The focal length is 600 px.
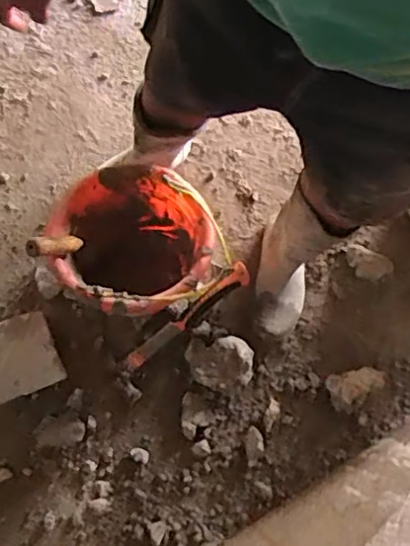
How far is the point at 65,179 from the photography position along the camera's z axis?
48.70 inches

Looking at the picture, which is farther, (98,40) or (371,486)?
(98,40)

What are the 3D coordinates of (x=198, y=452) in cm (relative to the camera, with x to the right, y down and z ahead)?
(-2.0, 34.3, 119.0)

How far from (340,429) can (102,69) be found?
898 millimetres

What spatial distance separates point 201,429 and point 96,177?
1.726 feet

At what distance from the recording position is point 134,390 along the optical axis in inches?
46.39

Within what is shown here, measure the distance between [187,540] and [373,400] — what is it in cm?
44.8

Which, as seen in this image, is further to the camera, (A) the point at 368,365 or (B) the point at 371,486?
(A) the point at 368,365

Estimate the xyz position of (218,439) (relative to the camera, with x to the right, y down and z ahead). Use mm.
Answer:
(20, 320, 1201)

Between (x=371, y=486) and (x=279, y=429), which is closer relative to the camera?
(x=371, y=486)

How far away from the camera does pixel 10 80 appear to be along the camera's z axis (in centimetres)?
123.2

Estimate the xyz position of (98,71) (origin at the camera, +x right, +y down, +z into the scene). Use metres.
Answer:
(-0.239, -0.450, 1.290)

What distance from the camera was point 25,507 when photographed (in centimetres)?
113.0

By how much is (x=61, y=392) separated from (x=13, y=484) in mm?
192

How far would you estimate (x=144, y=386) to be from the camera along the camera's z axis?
3.878ft

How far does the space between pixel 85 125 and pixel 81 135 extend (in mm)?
24

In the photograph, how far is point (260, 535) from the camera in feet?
3.65

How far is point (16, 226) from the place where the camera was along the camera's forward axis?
1202mm

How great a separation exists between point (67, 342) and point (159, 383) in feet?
0.65

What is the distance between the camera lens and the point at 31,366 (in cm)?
105.2

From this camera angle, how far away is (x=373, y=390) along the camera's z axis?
122.4cm
